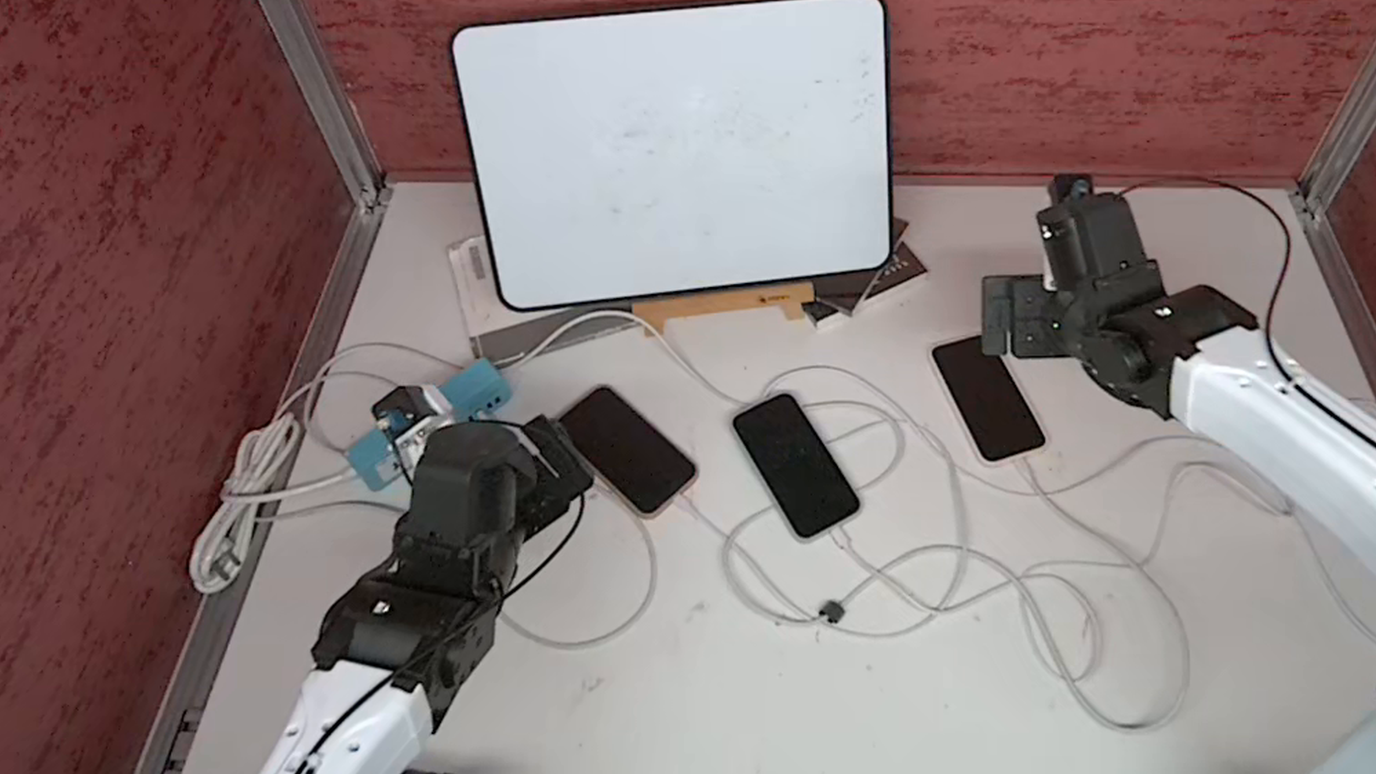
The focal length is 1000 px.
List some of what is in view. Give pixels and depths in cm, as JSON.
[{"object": "white usb-c charging cable", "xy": [650, 547], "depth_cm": 93.5}, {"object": "phone in grey case", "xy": [808, 486], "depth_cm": 97.4}, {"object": "wooden whiteboard stand", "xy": [739, 300], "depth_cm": 105.4}, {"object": "white blue-strip power cord", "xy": [270, 443], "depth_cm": 99.7}, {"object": "white whiteboard black frame", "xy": [650, 149], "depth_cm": 99.2}]
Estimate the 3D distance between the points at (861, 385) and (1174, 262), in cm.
41.5
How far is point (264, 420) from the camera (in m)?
1.037
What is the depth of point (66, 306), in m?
0.766
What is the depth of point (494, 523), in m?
0.632
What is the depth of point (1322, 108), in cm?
118.8
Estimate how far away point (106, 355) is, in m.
0.811
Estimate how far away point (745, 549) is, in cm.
92.9
